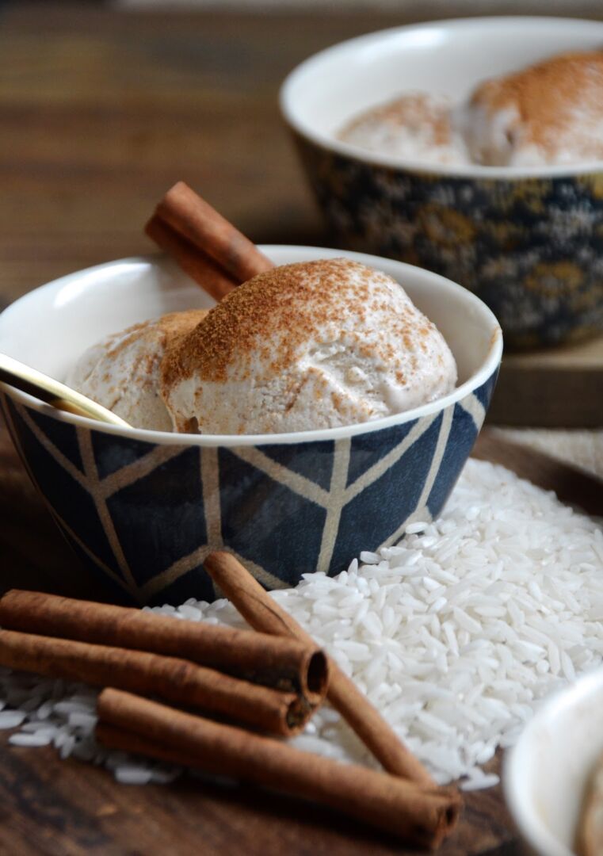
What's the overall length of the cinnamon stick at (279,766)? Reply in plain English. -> Looks like 75 mm.
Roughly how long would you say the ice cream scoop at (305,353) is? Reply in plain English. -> 65 mm or so.
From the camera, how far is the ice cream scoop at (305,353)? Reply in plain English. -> Roughly 415 mm from the viewpoint.
